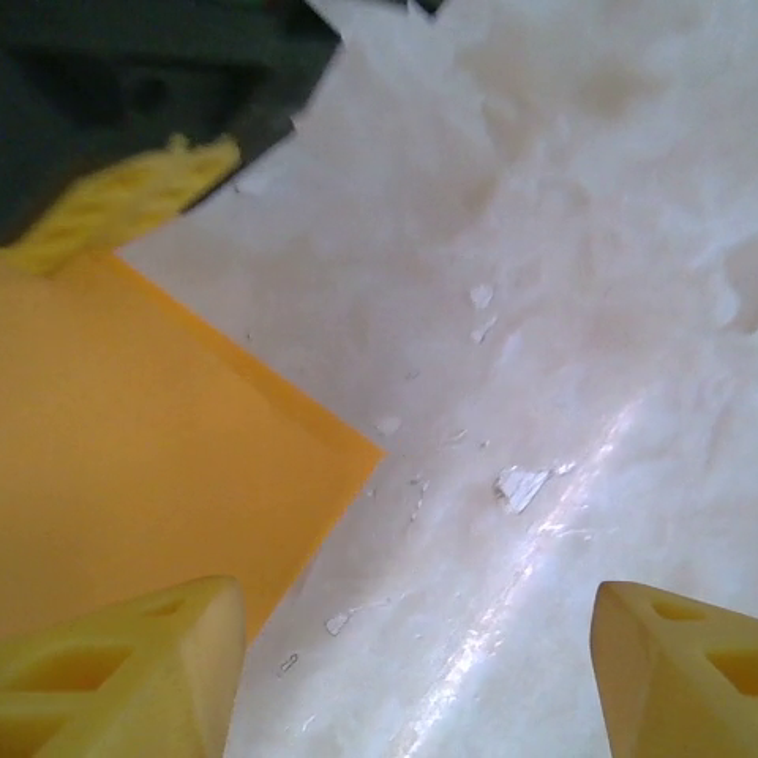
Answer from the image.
From the hand's current position, the sheet near (108, 458) is to the left.
Counting only the direction the gripper points, the sheet near (108, 458) is ahead of the jaw tips by seven centimetres.
